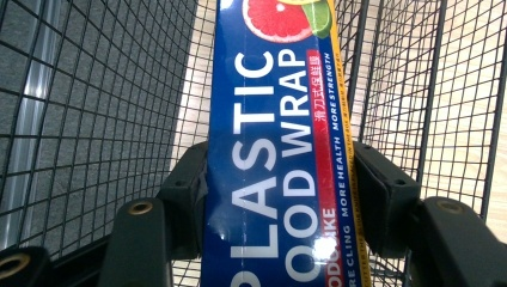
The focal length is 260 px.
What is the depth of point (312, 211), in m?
0.080
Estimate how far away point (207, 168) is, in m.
0.086
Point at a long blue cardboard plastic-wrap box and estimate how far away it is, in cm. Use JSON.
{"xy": [283, 240], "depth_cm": 7.8}
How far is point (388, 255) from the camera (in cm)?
7.4
